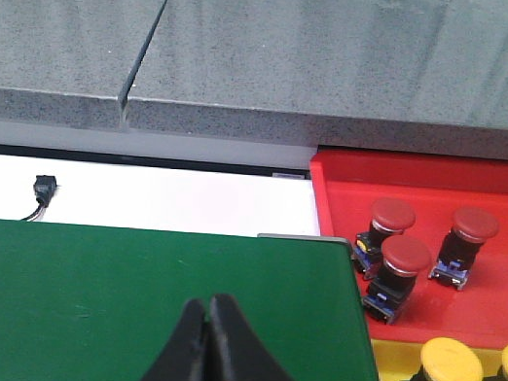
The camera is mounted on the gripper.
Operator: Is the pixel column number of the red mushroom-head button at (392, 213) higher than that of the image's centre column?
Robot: yes
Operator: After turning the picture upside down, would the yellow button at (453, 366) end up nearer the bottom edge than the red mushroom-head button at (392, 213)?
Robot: no
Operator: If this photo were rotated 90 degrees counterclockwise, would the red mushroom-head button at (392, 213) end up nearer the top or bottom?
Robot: top
